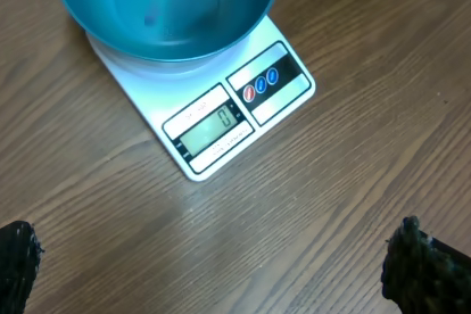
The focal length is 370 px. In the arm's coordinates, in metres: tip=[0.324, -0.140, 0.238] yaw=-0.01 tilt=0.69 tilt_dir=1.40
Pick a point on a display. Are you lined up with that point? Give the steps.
Display: at (219, 122)
Spot straight below the gripper: (181, 210)
Gap right in the picture ~ 0.030 m
Gap up in the picture ~ 0.077 m
Picture right, in the arm's axes = (cos(yaw), sin(yaw)) = (cos(-0.01), sin(-0.01)) = (1.000, -0.010)
Picture up, in the arm's axes = (-sin(yaw), cos(yaw)) = (0.010, 1.000)
Move = gap right * picture right + gap up * picture up = 0.030 * (1.000, -0.010) + 0.077 * (0.010, 1.000) = (0.031, 0.077) m
Goal = tip + move = (0.324, -0.140) + (0.031, 0.077) = (0.355, -0.063) m
Distance to move = sqrt(0.031**2 + 0.077**2) = 0.083 m
Lined up (within 0.02 m)? 0.083 >= 0.02, so no
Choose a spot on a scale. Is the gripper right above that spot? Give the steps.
Scale: at (211, 101)
Spot straight below the gripper: (181, 210)
Gap right in the picture ~ 0.022 m
Gap up in the picture ~ 0.095 m
Picture right, in the arm's axes = (cos(yaw), sin(yaw)) = (cos(-0.01), sin(-0.01)) = (1.000, -0.010)
Picture up, in the arm's axes = (-sin(yaw), cos(yaw)) = (0.010, 1.000)
Move = gap right * picture right + gap up * picture up = 0.022 * (1.000, -0.010) + 0.095 * (0.010, 1.000) = (0.023, 0.095) m
Goal = tip + move = (0.324, -0.140) + (0.023, 0.095) = (0.347, -0.045) m
Distance to move = sqrt(0.023**2 + 0.095**2) = 0.098 m
Lined up (within 0.02 m)? 0.098 >= 0.02, so no
